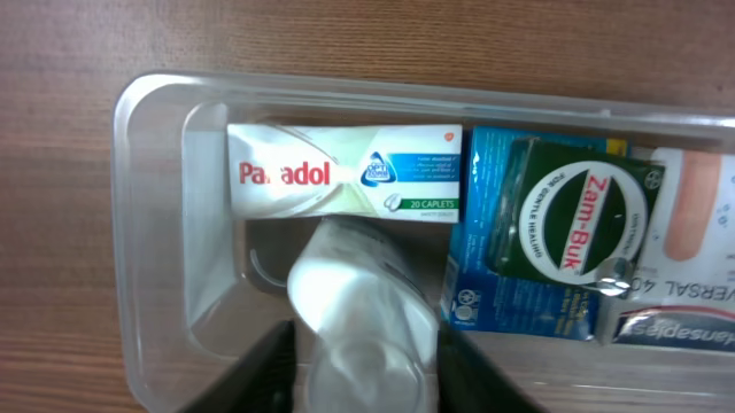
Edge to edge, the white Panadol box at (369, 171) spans 4.3 cm.
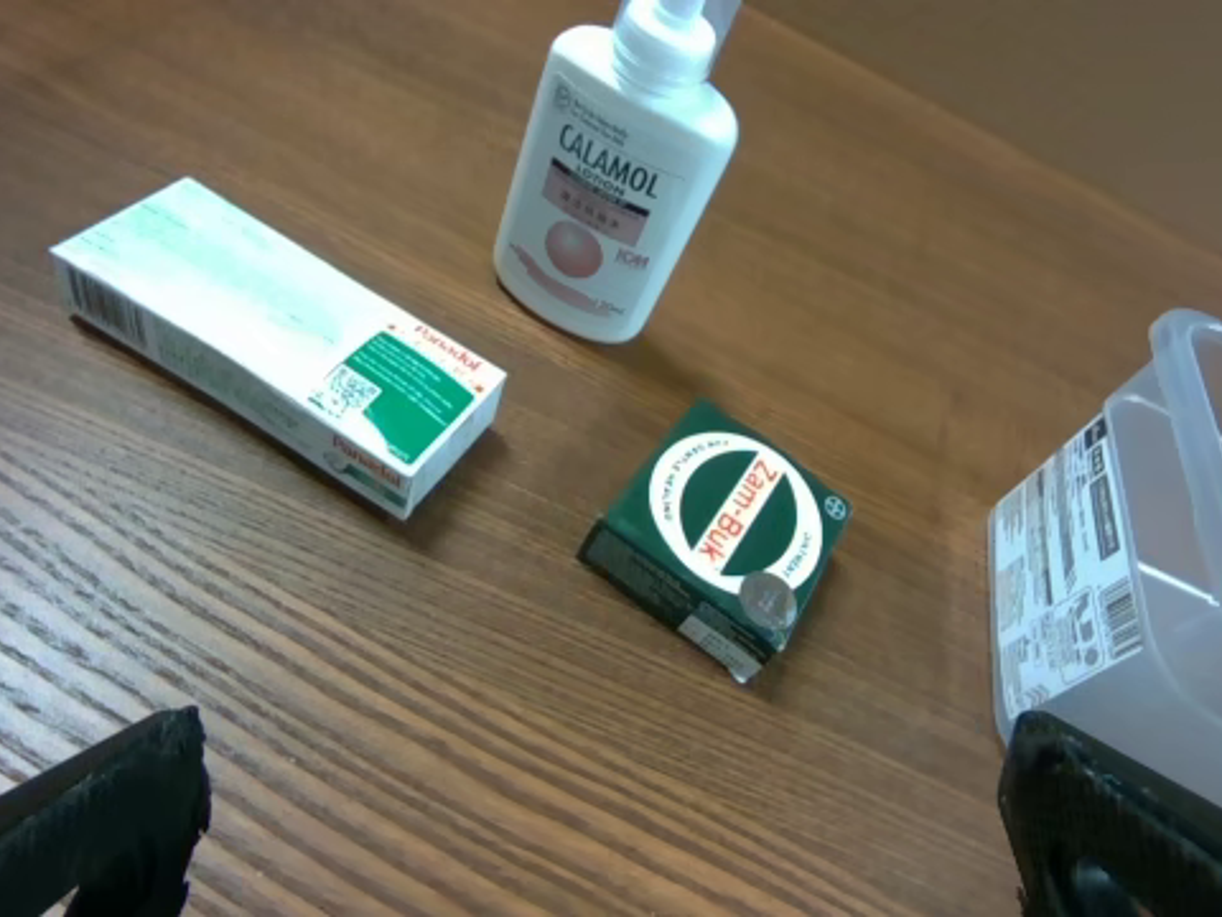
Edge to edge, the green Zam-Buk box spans 6.1 cm.
